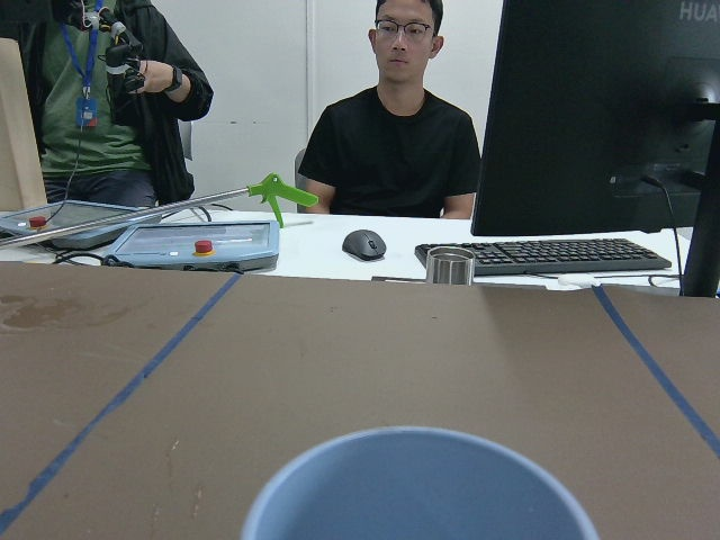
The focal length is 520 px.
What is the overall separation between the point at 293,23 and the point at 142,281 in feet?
6.682

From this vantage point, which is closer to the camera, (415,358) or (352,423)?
(352,423)

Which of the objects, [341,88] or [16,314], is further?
[341,88]

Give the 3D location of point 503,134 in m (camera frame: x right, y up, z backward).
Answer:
(0.162, 0.153, -0.594)

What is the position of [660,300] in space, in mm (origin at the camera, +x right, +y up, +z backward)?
(314, -34, -545)

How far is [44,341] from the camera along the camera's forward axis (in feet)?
1.459

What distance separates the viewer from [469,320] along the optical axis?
49.6 centimetres

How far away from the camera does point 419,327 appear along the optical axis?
1.572ft

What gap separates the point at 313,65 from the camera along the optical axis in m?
2.340

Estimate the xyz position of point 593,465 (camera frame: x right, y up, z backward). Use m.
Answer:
(0.139, -0.118, -0.311)

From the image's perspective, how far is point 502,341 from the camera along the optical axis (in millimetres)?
458

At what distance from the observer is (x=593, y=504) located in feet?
0.922

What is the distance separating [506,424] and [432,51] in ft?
4.139

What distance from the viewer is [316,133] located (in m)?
1.495

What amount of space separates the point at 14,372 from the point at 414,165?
1191 mm

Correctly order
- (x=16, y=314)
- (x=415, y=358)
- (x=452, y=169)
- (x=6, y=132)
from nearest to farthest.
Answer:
(x=415, y=358) → (x=16, y=314) → (x=6, y=132) → (x=452, y=169)

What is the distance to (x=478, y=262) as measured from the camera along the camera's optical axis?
2.981ft

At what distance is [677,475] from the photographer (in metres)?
0.303

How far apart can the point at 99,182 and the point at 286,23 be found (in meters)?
1.196

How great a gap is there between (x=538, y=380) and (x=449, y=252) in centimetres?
26.4

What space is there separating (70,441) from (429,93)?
138.0cm

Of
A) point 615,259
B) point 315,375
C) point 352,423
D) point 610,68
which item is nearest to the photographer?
point 352,423

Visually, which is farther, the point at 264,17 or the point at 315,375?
the point at 264,17
